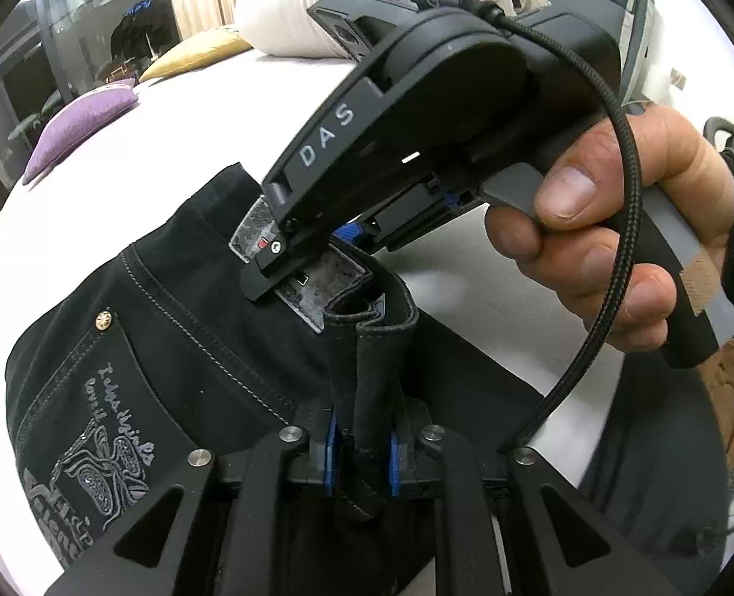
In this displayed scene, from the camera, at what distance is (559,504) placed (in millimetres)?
52

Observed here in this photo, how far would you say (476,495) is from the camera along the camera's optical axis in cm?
5.6

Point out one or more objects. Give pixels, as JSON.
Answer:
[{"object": "pillow", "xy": [283, 28]}, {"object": "bed", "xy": [185, 145]}, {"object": "pants", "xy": [185, 354]}]

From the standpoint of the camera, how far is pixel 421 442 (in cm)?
8.0

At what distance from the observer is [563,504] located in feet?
0.17

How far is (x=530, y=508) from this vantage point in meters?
0.05

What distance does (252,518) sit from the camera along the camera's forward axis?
0.05 m

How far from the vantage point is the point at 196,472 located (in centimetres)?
6.2

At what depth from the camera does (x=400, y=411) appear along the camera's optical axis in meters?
0.10

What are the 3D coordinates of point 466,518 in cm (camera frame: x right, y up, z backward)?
(2.2, -4.7, -5.0)

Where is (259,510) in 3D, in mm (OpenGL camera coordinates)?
(-24, -47, -52)
